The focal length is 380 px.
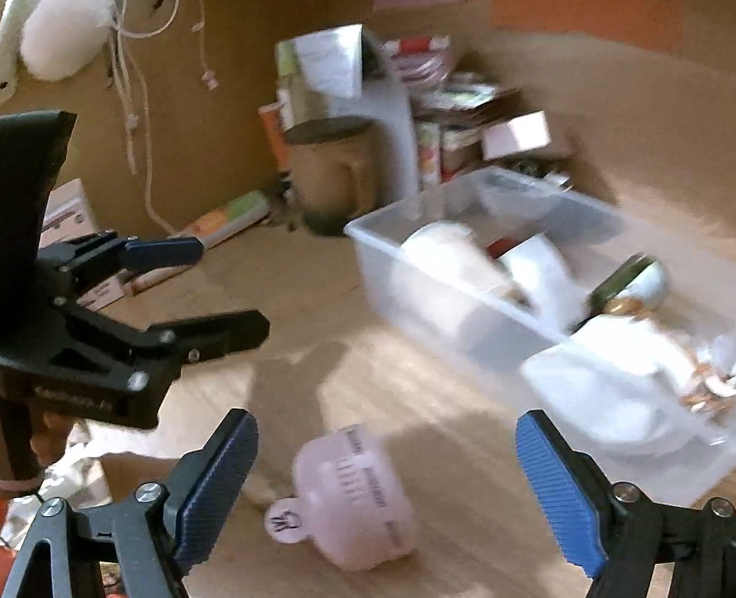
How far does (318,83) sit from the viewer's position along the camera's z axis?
356 millimetres

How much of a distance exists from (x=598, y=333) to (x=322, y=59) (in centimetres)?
34.7

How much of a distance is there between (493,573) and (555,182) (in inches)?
12.96

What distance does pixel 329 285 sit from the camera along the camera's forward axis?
0.326 m

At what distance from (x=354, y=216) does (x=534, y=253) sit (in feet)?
0.668

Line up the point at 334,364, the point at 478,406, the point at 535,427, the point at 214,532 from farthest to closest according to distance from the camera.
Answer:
the point at 334,364
the point at 478,406
the point at 535,427
the point at 214,532

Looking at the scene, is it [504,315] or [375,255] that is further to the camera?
[375,255]

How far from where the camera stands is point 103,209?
34.8cm

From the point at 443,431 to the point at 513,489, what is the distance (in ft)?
0.173

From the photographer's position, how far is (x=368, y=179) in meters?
0.329

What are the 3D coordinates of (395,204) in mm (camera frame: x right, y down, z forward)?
(19, -69, 266)

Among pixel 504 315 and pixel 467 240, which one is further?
pixel 467 240

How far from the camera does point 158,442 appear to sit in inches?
8.28

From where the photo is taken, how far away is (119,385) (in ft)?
0.334

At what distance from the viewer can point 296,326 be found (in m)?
0.289

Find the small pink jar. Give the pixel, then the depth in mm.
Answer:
[354,512], 110 mm

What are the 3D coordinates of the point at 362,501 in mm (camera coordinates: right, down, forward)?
(-2, 66, 111)

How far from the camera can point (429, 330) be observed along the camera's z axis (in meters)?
0.235
